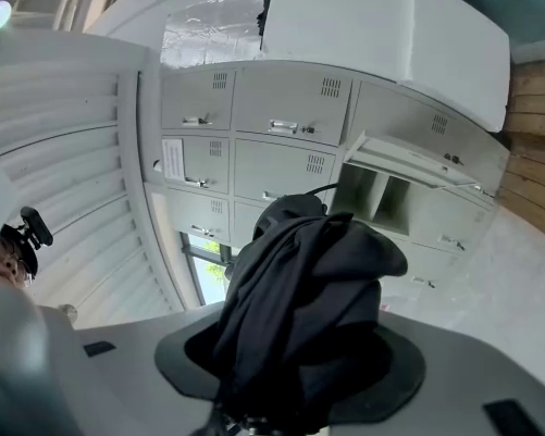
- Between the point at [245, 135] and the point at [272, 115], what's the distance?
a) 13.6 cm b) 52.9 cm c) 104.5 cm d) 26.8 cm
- a
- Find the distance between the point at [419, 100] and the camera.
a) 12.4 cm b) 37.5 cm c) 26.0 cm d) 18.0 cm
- b
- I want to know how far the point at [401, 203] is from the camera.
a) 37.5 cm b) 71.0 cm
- b
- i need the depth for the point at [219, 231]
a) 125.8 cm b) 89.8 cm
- b
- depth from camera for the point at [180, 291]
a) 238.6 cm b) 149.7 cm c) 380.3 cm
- a
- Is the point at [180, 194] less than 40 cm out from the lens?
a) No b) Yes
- a
